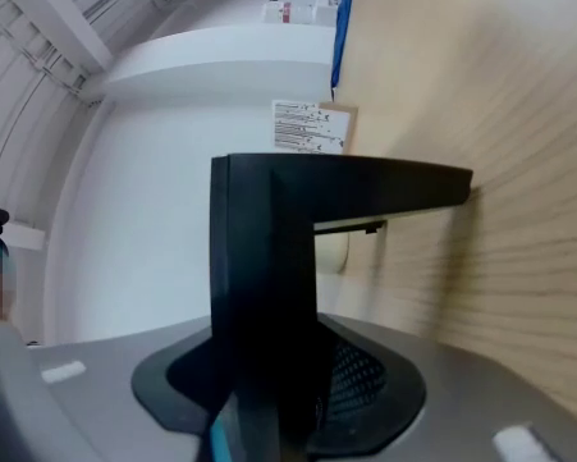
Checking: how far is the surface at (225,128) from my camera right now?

1.089m

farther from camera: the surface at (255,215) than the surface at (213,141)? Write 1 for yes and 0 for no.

0

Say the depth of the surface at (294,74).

0.963m

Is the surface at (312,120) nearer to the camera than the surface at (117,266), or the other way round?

the surface at (312,120)

